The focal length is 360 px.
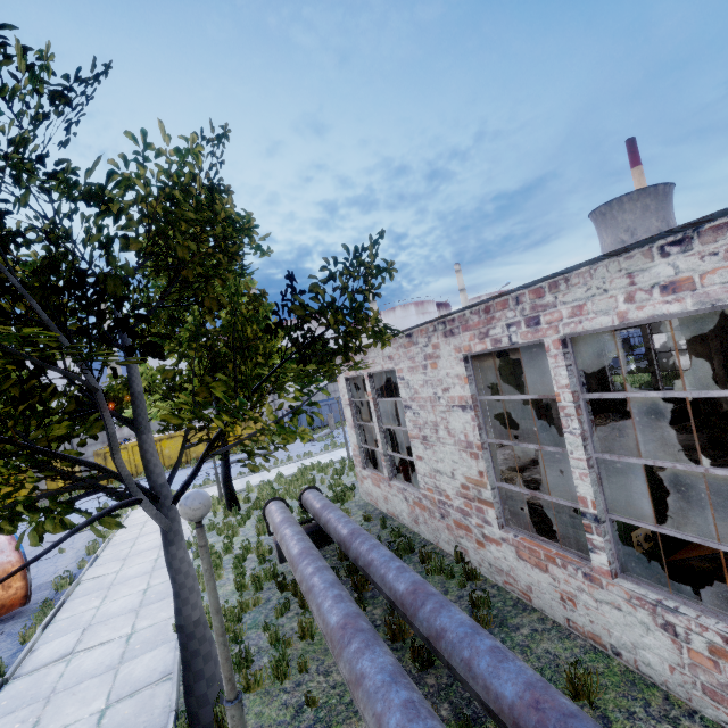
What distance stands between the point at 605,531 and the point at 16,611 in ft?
45.4

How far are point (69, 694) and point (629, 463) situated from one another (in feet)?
32.5

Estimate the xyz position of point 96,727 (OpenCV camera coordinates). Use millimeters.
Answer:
(-3938, 5343, 5352)

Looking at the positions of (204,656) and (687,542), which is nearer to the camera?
(204,656)

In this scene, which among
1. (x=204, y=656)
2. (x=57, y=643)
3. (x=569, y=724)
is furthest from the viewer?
(x=57, y=643)

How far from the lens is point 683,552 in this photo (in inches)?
208

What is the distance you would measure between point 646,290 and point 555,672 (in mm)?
4884

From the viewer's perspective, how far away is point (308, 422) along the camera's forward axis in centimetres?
554

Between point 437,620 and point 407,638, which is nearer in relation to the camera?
point 437,620

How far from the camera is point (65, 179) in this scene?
3.42m

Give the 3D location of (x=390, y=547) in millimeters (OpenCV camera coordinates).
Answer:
(651, 4475, 8867)

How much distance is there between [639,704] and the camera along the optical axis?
4137 millimetres

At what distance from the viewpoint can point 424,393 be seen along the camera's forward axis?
7.82 metres

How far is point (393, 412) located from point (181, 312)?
8.58 metres

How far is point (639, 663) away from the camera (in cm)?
446

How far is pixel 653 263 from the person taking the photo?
3.59 m

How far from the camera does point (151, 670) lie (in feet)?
20.5

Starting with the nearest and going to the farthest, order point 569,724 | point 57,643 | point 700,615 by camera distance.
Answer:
point 569,724, point 700,615, point 57,643

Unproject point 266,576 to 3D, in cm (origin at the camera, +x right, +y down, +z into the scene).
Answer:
(-226, 493, 845)

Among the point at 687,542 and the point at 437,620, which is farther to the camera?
the point at 687,542

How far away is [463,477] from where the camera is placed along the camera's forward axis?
279 inches

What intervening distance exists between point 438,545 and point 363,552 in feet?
9.36

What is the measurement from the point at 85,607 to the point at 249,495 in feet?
23.9
